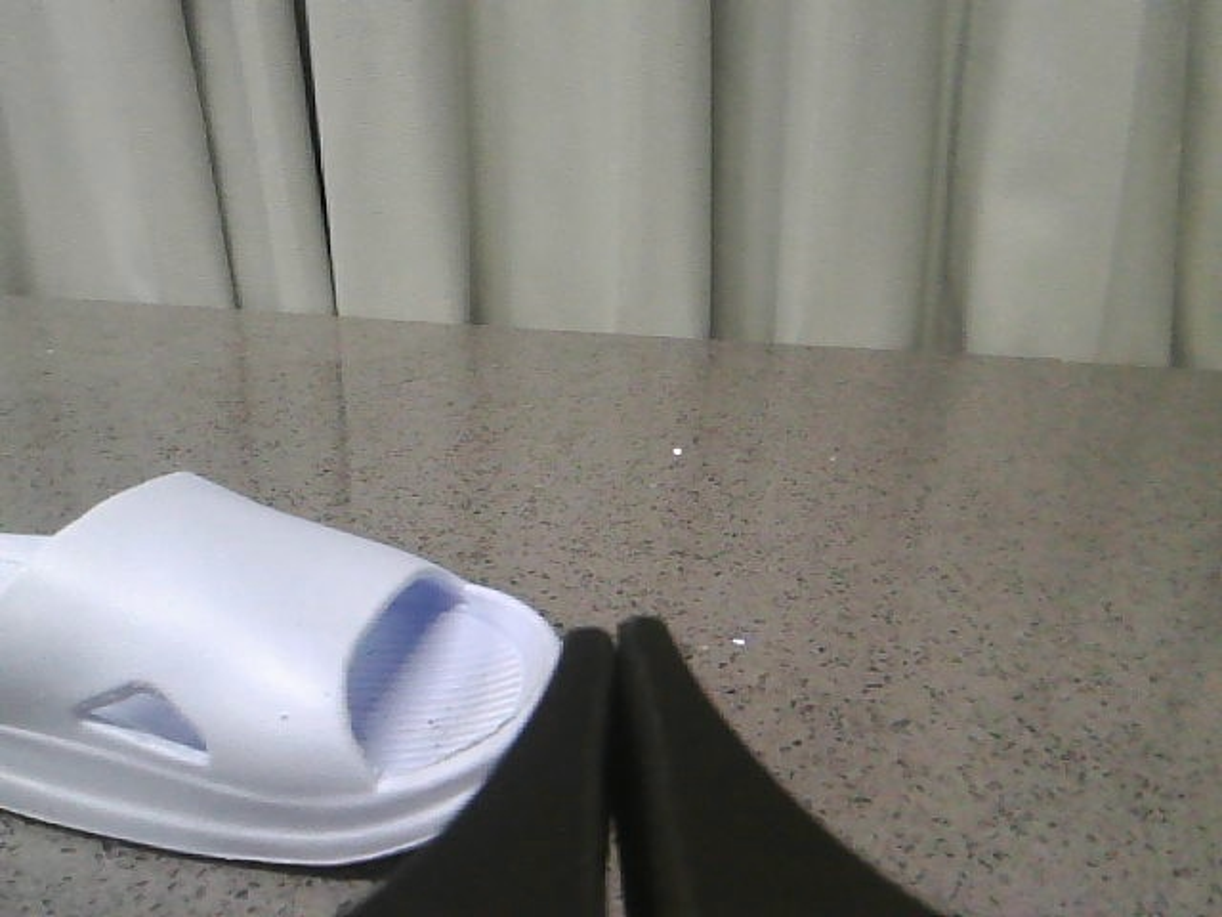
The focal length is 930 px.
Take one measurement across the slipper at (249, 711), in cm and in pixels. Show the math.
Actual span ≈ 8.9 cm
Opposite edges: (214, 855), (299, 517)
Apparent span = √((299 - 214)² + (855 - 517)²) = 349 px
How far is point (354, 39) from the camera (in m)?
0.598
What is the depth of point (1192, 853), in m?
0.222
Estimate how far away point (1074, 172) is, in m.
0.575
